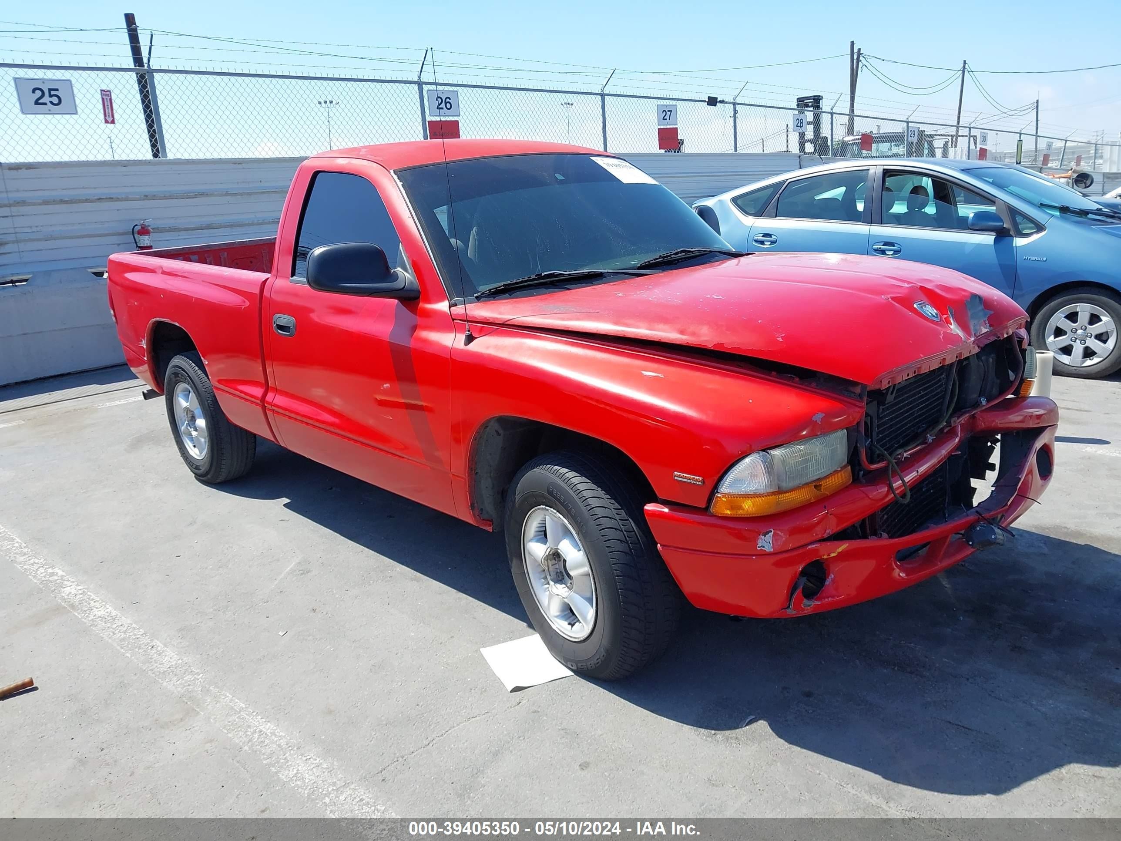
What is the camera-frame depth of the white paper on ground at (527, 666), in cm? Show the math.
Edges: (481, 649), (573, 674)
True span parallel to the image plane ≈ 36.0 cm
Span in pixels = √((573 − 481)² + (674 − 649)²) = 95 px
Focal length ≈ 880 px
Depth = focal length × true span ÷ span in pixels = 880 × 36.0 ÷ 95 = 333.5 cm
